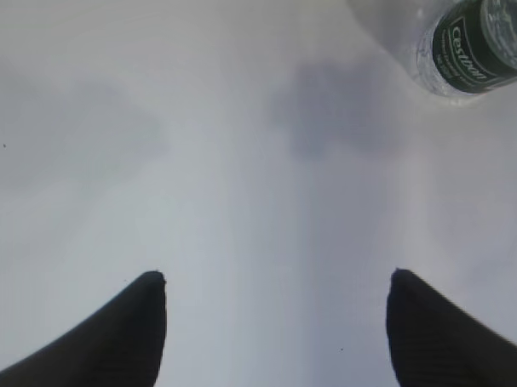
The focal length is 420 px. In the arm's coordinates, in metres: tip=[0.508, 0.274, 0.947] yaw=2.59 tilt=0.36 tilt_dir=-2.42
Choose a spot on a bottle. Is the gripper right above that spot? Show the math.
Bottle: pixel (482, 47)
Spot straight below the gripper: (247, 232)
Offset right in the image ≈ 0.116 m
Offset up in the image ≈ 0.105 m
Image right, in the arm's axes = (cos(yaw), sin(yaw)) = (cos(2.59), sin(2.59)) = (-0.852, 0.524)
Image up, in the arm's axes = (-sin(yaw), cos(yaw)) = (-0.524, -0.852)
Move = offset right × image right + offset up × image up = 0.116 × (-0.852, 0.524) + 0.105 × (-0.524, -0.852) = (-0.154, -0.029) m
Goal = tip + move = (0.508, 0.274) + (-0.154, -0.029) = (0.354, 0.245) m
Distance to move = √((-0.154)² + (-0.029)²) = 0.157 m
Lined up (within 0.02 m)? 0.157 ≥ 0.02, so no
